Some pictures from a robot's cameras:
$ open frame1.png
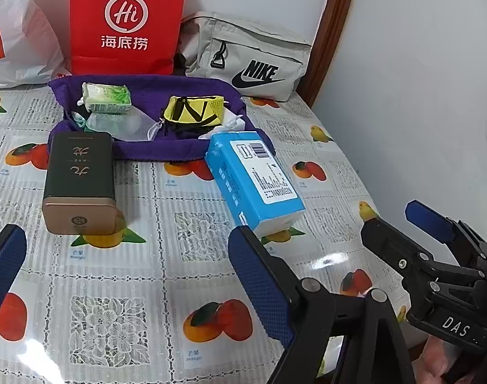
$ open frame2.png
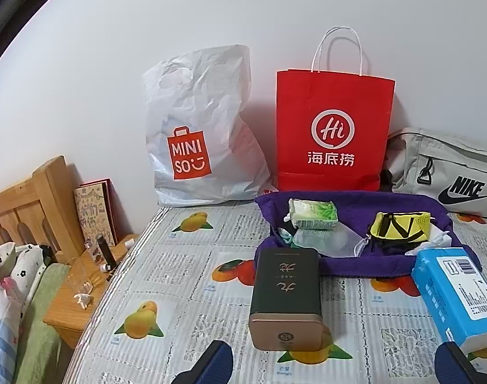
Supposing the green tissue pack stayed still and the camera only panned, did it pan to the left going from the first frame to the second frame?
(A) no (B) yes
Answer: B
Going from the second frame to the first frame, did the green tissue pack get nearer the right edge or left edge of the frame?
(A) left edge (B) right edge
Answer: A
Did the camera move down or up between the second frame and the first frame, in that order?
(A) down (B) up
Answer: A
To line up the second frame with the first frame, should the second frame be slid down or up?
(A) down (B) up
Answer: B
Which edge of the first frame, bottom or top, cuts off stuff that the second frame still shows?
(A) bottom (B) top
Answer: B
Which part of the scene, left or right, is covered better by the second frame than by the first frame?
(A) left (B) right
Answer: A
